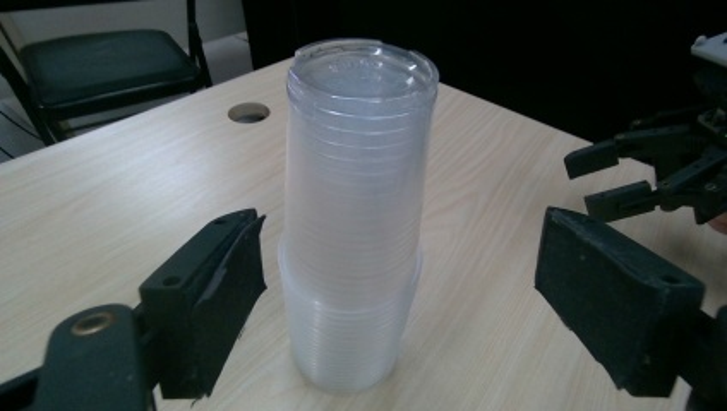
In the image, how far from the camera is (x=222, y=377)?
228 mm

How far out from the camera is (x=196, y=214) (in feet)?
1.061

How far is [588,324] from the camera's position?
7.8 centimetres

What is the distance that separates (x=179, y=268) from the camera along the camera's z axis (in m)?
0.070

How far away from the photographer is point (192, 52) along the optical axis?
108.7 cm

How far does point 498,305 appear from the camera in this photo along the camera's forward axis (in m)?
0.281

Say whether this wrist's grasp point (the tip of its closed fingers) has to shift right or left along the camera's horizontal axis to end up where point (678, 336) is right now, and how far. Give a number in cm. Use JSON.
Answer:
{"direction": "right", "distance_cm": 4.4}

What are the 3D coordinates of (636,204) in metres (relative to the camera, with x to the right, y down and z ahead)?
(0.190, -0.001, 0.257)

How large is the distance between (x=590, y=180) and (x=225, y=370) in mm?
397

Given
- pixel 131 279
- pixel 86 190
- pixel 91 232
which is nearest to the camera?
pixel 131 279

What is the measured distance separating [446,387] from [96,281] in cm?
25.6

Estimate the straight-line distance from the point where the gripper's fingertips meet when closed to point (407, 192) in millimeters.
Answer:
30

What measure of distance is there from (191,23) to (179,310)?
118.0 centimetres

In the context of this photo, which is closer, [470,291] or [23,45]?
[470,291]

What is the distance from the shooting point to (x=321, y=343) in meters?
0.188

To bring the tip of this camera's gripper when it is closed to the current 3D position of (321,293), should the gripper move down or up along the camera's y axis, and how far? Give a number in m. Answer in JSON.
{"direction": "down", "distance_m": 0.031}

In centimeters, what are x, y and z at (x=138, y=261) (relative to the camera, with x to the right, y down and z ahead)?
(-17.3, 4.3, 28.4)

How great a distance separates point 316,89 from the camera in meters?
0.113

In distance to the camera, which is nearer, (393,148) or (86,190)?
(393,148)

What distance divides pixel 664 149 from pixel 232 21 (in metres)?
1.804

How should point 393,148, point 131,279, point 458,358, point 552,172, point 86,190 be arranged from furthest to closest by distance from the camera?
point 552,172
point 86,190
point 131,279
point 458,358
point 393,148

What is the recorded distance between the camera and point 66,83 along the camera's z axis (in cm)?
92.6

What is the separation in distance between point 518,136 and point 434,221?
20.1 centimetres

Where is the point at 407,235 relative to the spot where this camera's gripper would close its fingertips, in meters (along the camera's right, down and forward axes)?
(0.009, 0.005, 0.044)

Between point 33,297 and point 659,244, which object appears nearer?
point 33,297

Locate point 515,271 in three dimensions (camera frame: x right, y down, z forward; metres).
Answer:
(0.125, 0.054, 0.305)

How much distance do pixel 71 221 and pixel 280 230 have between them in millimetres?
172
